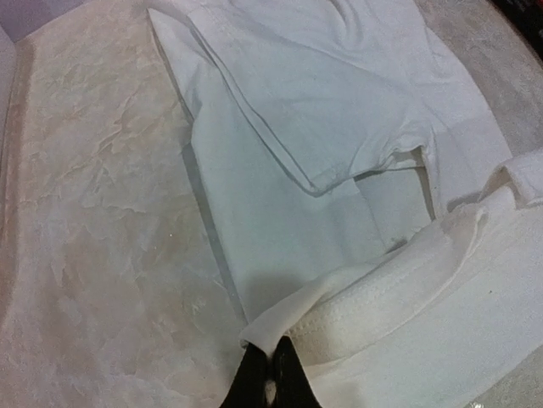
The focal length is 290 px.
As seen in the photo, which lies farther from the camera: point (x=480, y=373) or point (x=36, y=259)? The more distant is point (x=36, y=259).
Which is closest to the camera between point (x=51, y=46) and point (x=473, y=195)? point (x=473, y=195)
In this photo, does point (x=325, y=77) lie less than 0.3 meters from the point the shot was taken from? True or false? true
